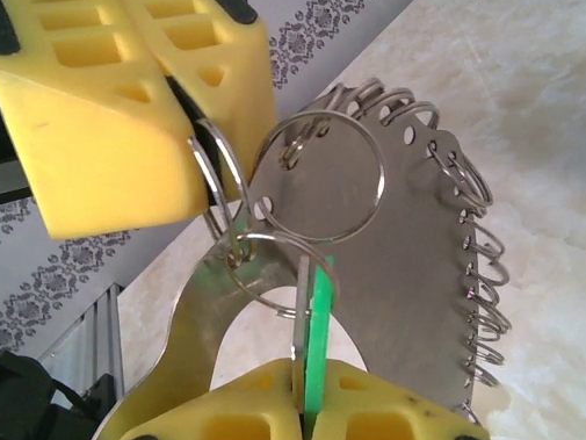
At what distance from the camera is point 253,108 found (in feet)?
0.271

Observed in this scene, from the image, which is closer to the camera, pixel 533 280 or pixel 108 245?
pixel 533 280

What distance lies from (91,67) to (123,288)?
0.742 meters

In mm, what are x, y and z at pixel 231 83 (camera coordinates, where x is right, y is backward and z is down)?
(-10, -77, -23)

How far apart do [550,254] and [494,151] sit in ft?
0.409

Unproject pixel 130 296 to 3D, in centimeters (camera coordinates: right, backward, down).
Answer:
(-23.9, -68.1, 11.3)

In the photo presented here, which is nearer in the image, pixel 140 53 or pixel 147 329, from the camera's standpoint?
pixel 140 53

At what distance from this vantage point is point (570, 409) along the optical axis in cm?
23.5

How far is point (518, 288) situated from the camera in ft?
0.974

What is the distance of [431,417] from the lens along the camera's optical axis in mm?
68

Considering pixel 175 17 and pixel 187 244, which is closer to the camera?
pixel 175 17

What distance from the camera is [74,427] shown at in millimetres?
455

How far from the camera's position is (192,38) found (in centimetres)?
8.8

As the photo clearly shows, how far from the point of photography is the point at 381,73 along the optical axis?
0.623m

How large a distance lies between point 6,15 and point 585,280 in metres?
0.307

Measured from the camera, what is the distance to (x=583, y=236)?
0.290m

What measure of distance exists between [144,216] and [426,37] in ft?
2.027
